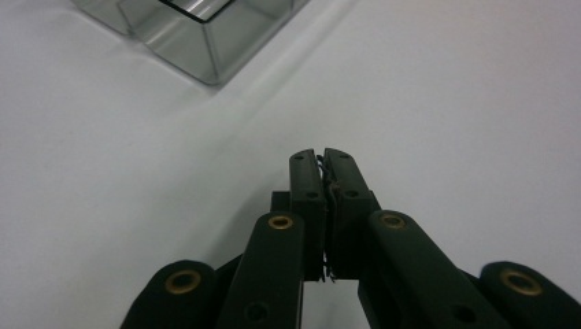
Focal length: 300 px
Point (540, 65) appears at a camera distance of 172mm.
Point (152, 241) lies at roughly 123mm from the camera.
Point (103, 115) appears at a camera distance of 147mm.
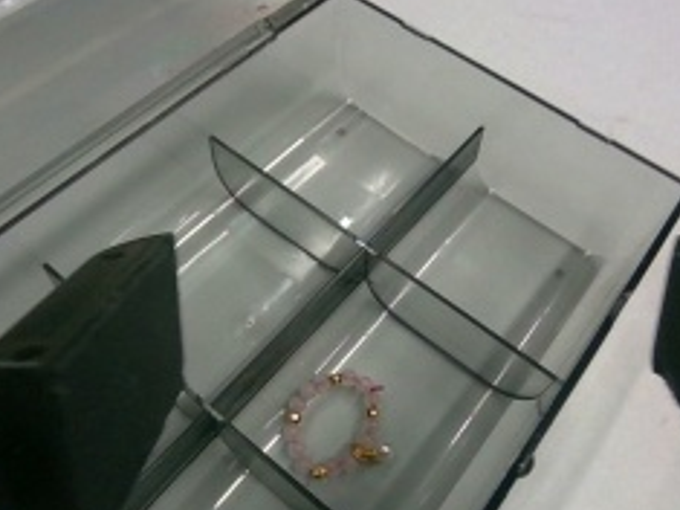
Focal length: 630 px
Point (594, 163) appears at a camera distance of 178mm.
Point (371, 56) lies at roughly 207mm from the camera.
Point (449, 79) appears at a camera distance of 192mm.
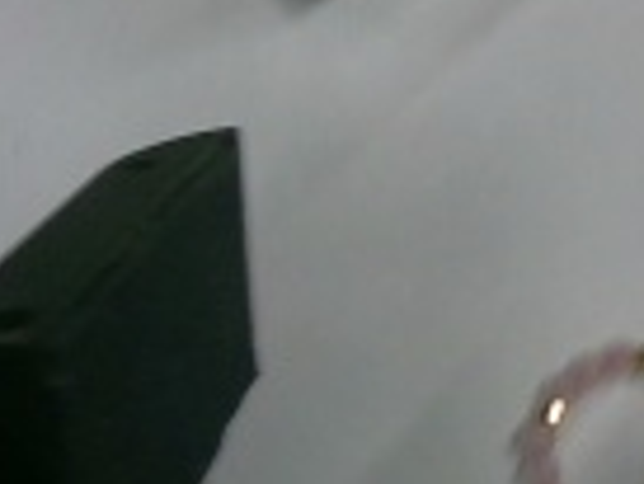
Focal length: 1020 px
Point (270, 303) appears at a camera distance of 146mm.
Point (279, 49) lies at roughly 166mm from the camera.
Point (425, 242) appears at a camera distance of 149mm.
